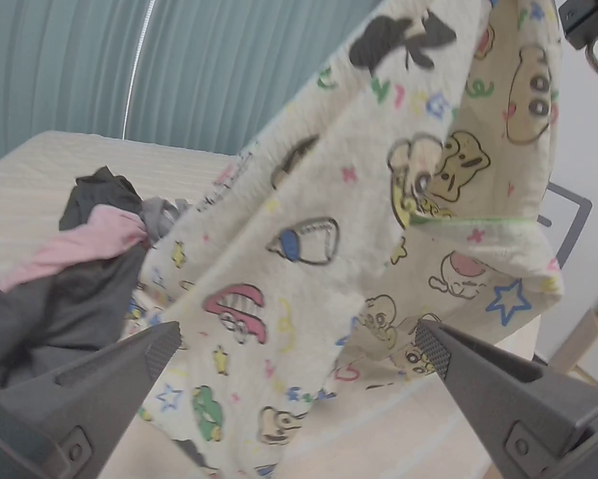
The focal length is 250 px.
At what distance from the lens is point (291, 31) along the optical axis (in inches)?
50.09

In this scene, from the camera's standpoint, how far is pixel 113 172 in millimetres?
626

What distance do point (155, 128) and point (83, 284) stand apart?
133.5 centimetres

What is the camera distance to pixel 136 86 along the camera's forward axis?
3.367ft

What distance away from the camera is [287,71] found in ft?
4.678

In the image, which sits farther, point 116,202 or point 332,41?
point 332,41

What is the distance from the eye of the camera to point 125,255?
0.904 ft

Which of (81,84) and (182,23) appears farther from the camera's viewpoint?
(182,23)

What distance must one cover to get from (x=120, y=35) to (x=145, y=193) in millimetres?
1047

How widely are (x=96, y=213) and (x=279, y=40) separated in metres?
1.597

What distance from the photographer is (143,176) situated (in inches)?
26.47

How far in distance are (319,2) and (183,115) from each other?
120.1 centimetres

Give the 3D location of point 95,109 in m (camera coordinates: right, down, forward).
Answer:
(-1.081, -0.641, 0.967)

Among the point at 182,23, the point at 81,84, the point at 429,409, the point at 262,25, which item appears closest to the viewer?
the point at 429,409

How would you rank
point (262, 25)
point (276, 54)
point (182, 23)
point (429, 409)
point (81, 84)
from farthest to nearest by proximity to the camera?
point (276, 54) → point (262, 25) → point (182, 23) → point (81, 84) → point (429, 409)

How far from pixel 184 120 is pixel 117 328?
1.387 meters

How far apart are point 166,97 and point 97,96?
0.376 m

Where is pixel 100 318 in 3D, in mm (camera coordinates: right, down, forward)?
(-207, 90, 220)

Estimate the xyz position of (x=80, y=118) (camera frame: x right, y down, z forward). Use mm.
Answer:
(-1157, -591, 946)

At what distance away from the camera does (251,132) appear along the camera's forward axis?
1.542 meters

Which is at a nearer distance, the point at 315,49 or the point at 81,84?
the point at 81,84

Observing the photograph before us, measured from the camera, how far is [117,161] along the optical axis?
713 mm

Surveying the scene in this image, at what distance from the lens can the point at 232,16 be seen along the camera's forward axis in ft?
3.453
